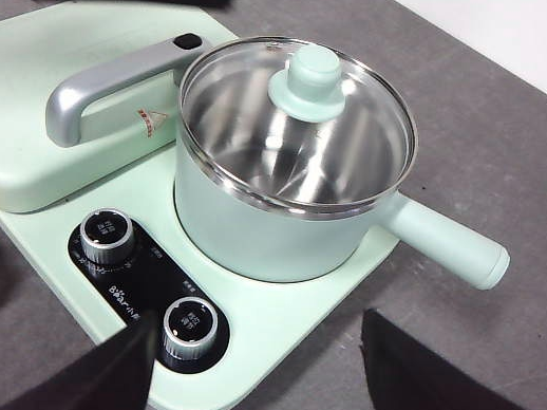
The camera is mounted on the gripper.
From the camera's viewpoint, the closer of the point at x=93, y=53 and the point at x=538, y=124 is the point at x=93, y=53.
Weighing the point at x=157, y=383 against the point at x=300, y=373 for camera distance, the nearer is the point at x=157, y=383.
Measured from the camera, the point at x=329, y=373 is 36.0 cm away.
Checking the point at x=162, y=2 against the point at x=459, y=179, the farther from the camera turns out to be the point at x=459, y=179.
